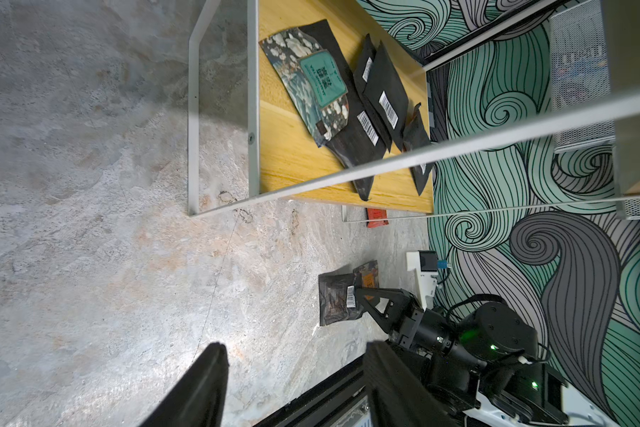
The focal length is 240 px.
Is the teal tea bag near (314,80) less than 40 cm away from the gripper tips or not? yes
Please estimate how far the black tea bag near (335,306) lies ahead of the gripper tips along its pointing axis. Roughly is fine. 25 cm
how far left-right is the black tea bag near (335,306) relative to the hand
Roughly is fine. right: 7 cm
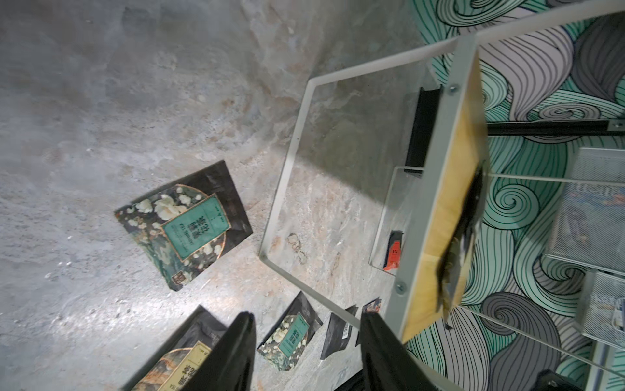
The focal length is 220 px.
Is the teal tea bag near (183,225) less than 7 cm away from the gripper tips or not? no
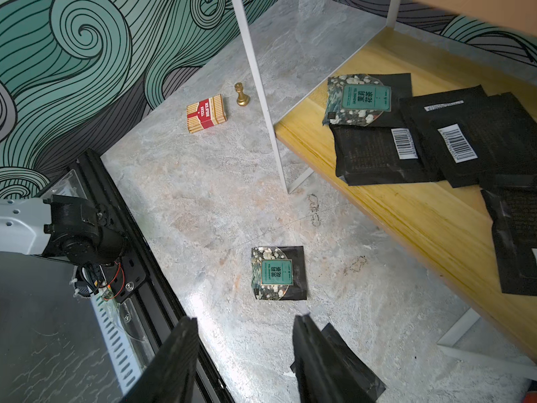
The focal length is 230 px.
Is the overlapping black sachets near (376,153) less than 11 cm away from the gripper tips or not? no
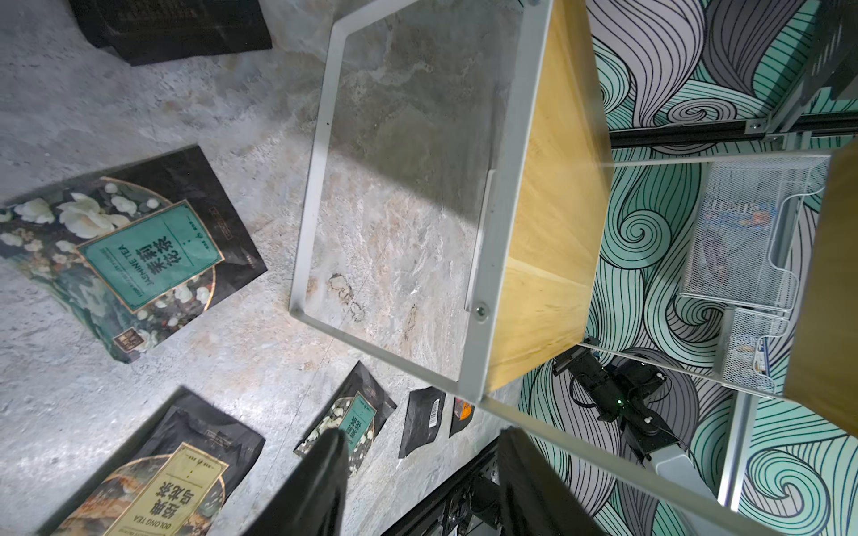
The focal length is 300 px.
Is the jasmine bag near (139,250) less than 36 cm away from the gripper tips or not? yes
